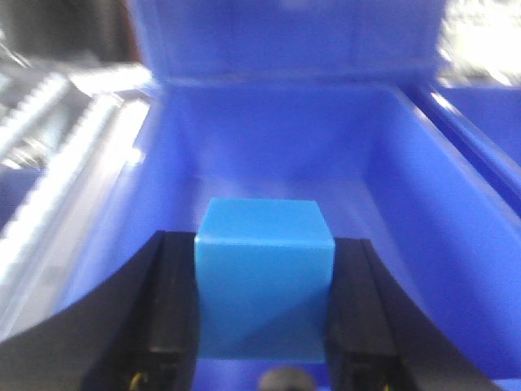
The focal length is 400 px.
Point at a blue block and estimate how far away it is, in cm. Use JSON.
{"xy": [264, 252], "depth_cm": 9.7}
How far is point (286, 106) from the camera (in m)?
0.604
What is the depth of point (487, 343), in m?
0.359
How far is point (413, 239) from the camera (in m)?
0.498
